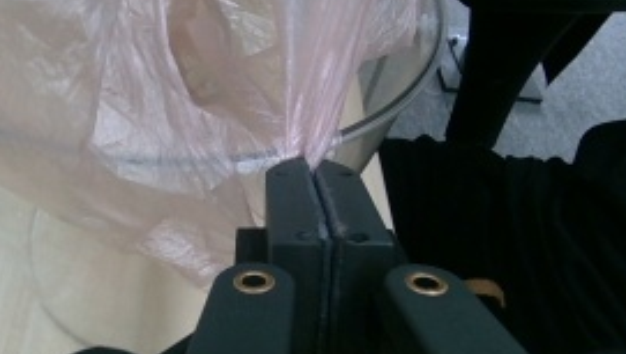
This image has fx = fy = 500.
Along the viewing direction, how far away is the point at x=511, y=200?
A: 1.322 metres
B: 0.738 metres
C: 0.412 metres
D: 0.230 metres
C
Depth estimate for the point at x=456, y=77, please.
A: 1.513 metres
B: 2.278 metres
A
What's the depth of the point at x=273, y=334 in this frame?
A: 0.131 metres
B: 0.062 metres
B
